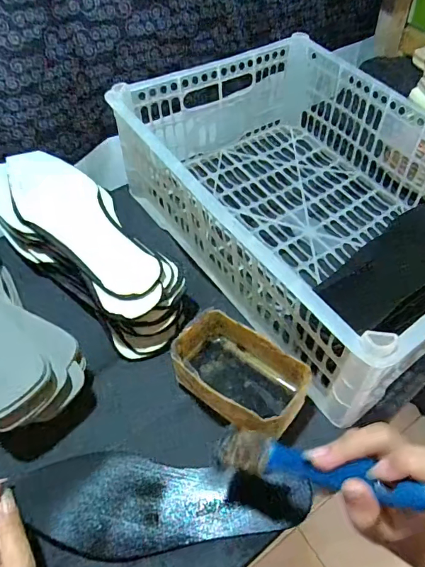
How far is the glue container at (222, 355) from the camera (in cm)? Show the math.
Endpoints: (178, 334), (297, 414)
Real span: about 14.0 cm
Apparent span = sqrt((297 - 178)^2 + (414 - 334)^2) = 143 px
Focal length: about 420 px
Depth = focal length * real span / apparent span = 420 * 14.0 / 143 = 41.1 cm
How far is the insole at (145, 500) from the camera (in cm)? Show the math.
Endpoints: (17, 506), (310, 506)
Real span: about 25.1 cm
Apparent span = 310 - 17 = 293 px
Depth = focal length * real span / apparent span = 420 * 25.1 / 293 = 36.0 cm
